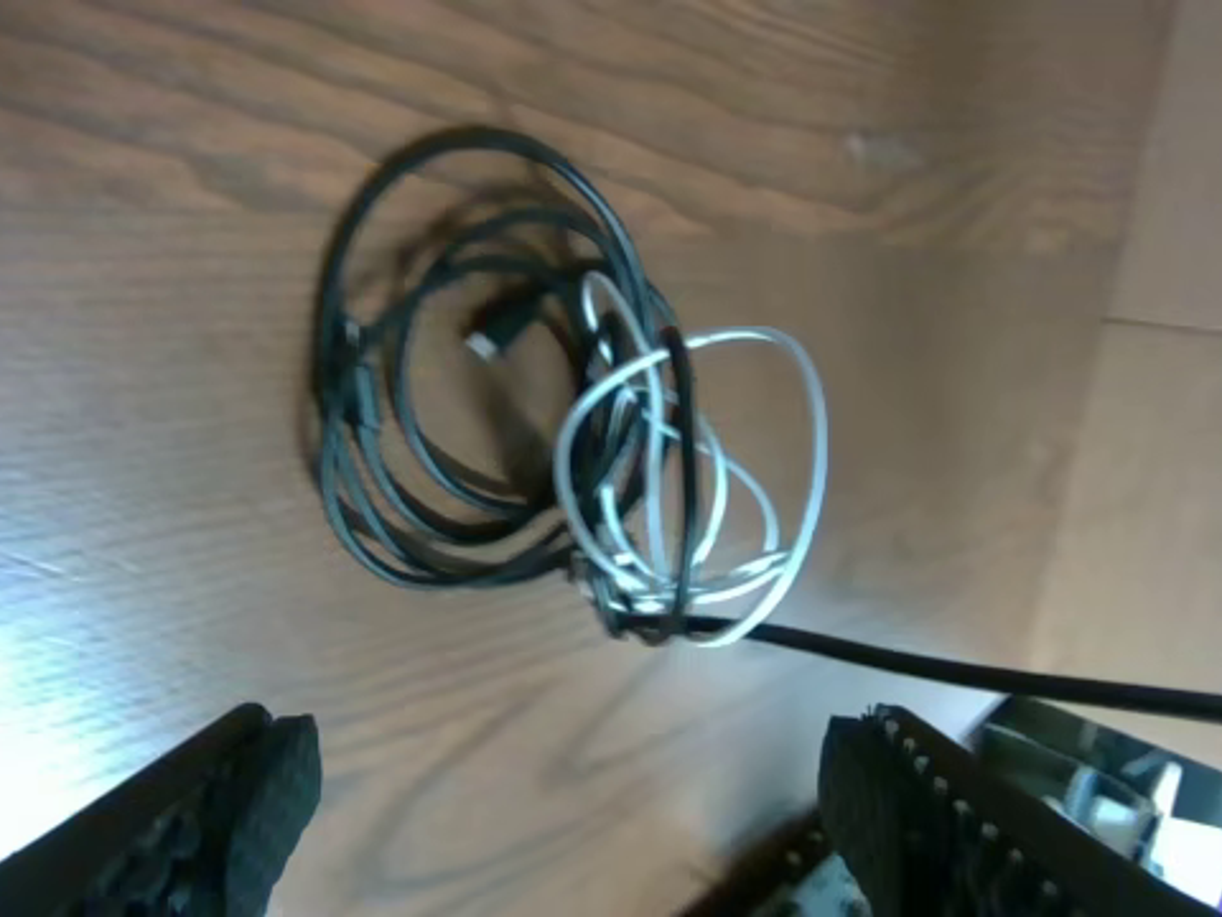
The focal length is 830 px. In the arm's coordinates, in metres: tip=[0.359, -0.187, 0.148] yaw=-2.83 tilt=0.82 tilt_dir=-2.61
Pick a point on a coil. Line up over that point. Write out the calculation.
Coil: at (390, 383)
Spot straight below the gripper: (106, 466)
Gap right in the picture ~ 0.081 m
Gap up in the picture ~ 0.009 m
Picture right, in the arm's axes = (cos(yaw), sin(yaw)) = (cos(-2.83), sin(-2.83)) = (-0.952, -0.307)
Picture up, in the arm's axes = (-sin(yaw), cos(yaw)) = (0.307, -0.952)
Move = gap right * picture right + gap up * picture up = 0.081 * (-0.952, -0.307) + 0.009 * (0.307, -0.952) = (-0.074, -0.033) m
New position = tip + move = (0.359, -0.187) + (-0.074, -0.033) = (0.285, -0.220) m
Length of the move = sqrt((-0.074)**2 + (-0.033)**2) = 0.081 m
Lined up before moving (within 0.02 m)? 0.081 >= 0.02, so no
